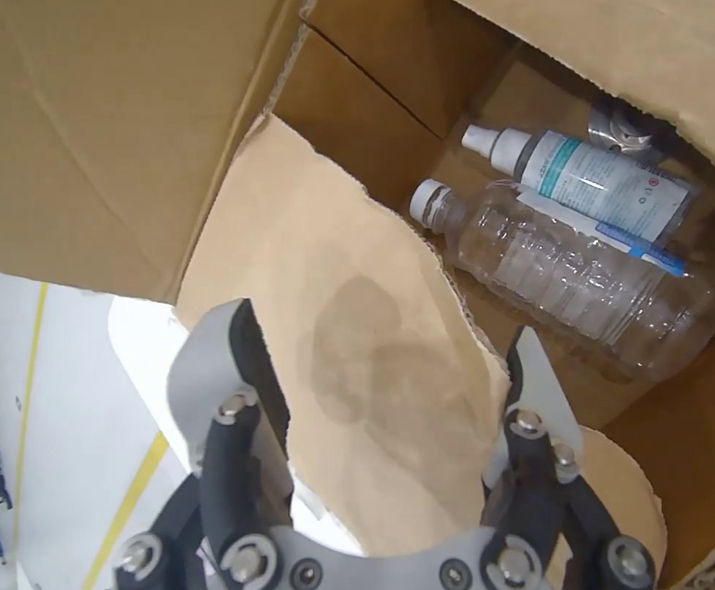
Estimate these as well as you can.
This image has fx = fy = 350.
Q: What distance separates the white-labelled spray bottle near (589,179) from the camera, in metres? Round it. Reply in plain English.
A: From where the picture was taken, the white-labelled spray bottle near (589,179) is about 0.19 metres away.
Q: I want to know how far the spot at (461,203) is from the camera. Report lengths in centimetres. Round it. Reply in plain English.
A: The range from the camera to the spot at (461,203) is 24 centimetres.
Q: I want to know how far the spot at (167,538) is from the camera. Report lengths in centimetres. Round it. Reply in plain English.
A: In camera coordinates, the spot at (167,538) has a depth of 6 centimetres.
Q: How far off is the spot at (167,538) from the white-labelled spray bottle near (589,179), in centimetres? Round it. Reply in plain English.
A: Going straight from the white-labelled spray bottle near (589,179) to the spot at (167,538) covers 23 centimetres.
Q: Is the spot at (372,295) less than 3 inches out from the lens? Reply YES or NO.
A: NO
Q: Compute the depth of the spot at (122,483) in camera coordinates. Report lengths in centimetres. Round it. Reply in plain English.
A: The depth of the spot at (122,483) is 196 centimetres.
